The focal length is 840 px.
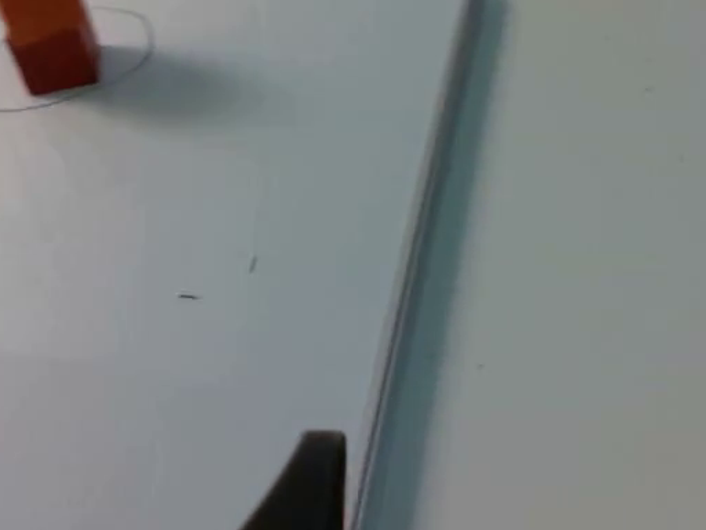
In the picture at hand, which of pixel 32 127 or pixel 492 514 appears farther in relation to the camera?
pixel 32 127

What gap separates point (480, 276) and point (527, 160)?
0.105m

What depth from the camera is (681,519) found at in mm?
386

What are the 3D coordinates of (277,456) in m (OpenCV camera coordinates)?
(-0.037, 0.094, 0.416)

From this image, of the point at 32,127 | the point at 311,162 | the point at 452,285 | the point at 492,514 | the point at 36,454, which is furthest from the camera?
the point at 32,127

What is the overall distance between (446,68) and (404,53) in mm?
37

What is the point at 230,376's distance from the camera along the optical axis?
0.448 m

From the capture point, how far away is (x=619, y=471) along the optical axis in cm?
40.3

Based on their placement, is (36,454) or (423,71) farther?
(423,71)

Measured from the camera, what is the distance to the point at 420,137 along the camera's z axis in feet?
1.842

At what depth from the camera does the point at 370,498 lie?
0.401 metres

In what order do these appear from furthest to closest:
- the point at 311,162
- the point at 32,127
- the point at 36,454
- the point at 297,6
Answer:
the point at 297,6
the point at 32,127
the point at 311,162
the point at 36,454

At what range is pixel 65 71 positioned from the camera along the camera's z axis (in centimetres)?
60.2

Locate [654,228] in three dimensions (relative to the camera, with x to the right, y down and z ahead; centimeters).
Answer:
(18.1, -2.2, 50.2)

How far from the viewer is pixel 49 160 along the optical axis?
568 mm

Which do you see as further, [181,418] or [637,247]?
[637,247]

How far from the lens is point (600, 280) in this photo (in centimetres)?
48.0

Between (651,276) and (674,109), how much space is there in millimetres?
155

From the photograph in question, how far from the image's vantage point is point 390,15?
65.5 cm

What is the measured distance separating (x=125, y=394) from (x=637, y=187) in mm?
330

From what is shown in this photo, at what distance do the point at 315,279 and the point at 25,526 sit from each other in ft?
0.634

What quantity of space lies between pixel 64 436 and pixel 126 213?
0.511 ft

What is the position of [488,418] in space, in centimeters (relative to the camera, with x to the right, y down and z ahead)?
(6.9, 7.9, 42.7)
